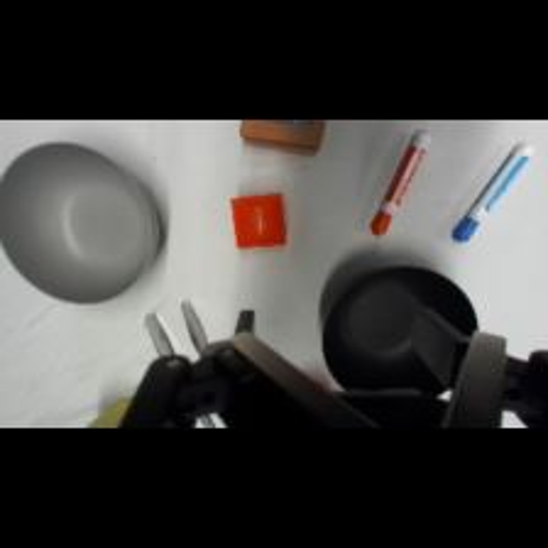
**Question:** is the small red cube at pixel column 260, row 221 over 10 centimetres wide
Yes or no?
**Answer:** no

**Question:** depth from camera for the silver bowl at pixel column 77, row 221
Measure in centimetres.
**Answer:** The z-distance from the camera to the silver bowl at pixel column 77, row 221 is 37.9 centimetres.

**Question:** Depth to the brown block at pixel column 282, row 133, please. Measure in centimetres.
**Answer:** In camera coordinates, the brown block at pixel column 282, row 133 has a depth of 31.7 centimetres.

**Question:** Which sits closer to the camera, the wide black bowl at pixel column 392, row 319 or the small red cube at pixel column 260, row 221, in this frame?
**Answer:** Of the wide black bowl at pixel column 392, row 319 and the small red cube at pixel column 260, row 221, the shallower in depth is the small red cube.

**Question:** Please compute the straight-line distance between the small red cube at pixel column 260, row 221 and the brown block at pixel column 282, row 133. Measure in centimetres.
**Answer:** The distance separating the small red cube at pixel column 260, row 221 and the brown block at pixel column 282, row 133 is roughly 9.6 centimetres.

